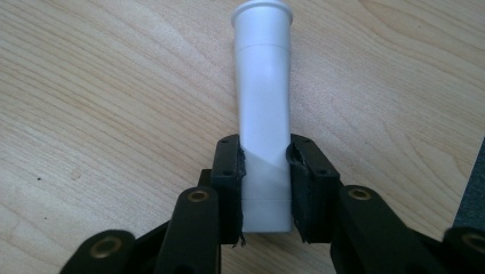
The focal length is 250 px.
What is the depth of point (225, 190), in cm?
6.9
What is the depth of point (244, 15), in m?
0.081
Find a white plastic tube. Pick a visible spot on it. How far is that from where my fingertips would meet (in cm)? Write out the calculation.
Where the fingertips would meet: pixel (261, 151), depth ≈ 11.2 cm
White plastic tube: pixel (261, 16), depth ≈ 7.9 cm
Forward = object depth - fingertip depth = 7.9 - 11.2 = -3.3 cm
Right of the fingertips ≈ -0.3 cm
Down from the fingertips ≈ -4.5 cm
Distance = √(forward² + right² + down²) = √((-3.3)² + (-0.3)² + (-4.5)²) = 5.6 cm
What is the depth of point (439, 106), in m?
0.119
